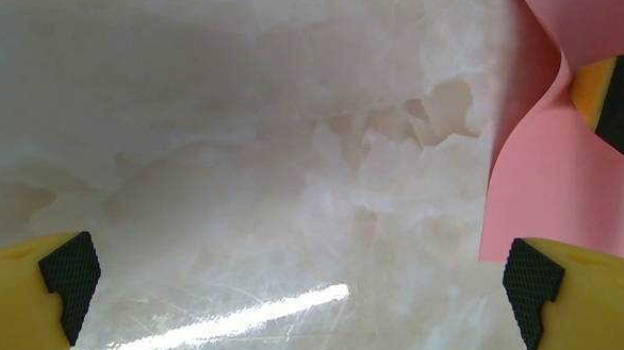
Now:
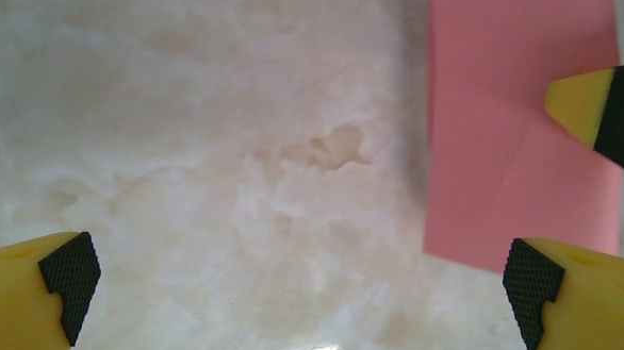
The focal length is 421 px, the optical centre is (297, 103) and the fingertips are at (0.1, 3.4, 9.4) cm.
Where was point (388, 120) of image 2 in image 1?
[504, 76]
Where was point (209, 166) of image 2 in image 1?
[263, 140]
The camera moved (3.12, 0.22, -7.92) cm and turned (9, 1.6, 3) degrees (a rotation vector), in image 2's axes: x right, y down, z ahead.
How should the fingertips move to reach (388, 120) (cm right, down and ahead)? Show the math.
Match in image 1: (504, 76)
Lens distortion: small
Corrected for the turn = (504, 76) rotated by (-9, -1.6, -3) degrees = (490, 132)
Shift in x = 490 - 388 = 102 px
Pixels from centre = 490 - 297 = 193 px
Depth = (focal length × move right - pixels from centre × move ahead) / shift = (421 × 3.12 - 193 × (-7.92)) / 102 = (1313.52 - (-1528.56)) / 102 = 2842.08 / 102 = 27.9 cm
Right of the camera = (x - centre x) × depth / focal length = (388 - 297) × 27.9 / 421 = 6.0 cm
Down from the camera = (y - centre y) × depth / focal length = (120 - 103) × 27.9 / 421 = 1.1 cm
From the fingertips = (right, down, depth) - fingertips = (6.0, 1.1, 27.9) - (0.1, 3.4, 9.4) = (5.9, -2.3, 18.5) cm
If I closed now, would that point be between the fingertips? no
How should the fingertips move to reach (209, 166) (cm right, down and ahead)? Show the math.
Match in image 1: (263, 140)
Lens distortion: small
Corrected for the turn = (263, 140) rotated by (-9, -1.6, -3) degrees = (254, 210)
Shift in x = 254 - 209 = 45 px
Pixels from centre = 254 - 297 = -43 px
Depth = (focal length × move right - pixels from centre × move ahead) / shift = (421 × 3.12 - (-43) × (-7.92)) / 45 = (1313.52 - 340.56) / 45 = 972.96 / 45 = 21.6 cm
Right of the camera = (x - centre x) × depth / focal length = (209 - 297) × 21.6 / 421 = -4.5 cm
Down from the camera = (y - centre y) × depth / focal length = (166 - 103) × 21.6 / 421 = 3.2 cm
From the fingertips = (right, down, depth) - fingertips = (-4.5, 3.2, 21.6) - (0.1, 3.4, 9.4) = (-4.6, -0.2, 12.2) cm
If I closed now, would that point be between the fingertips? no
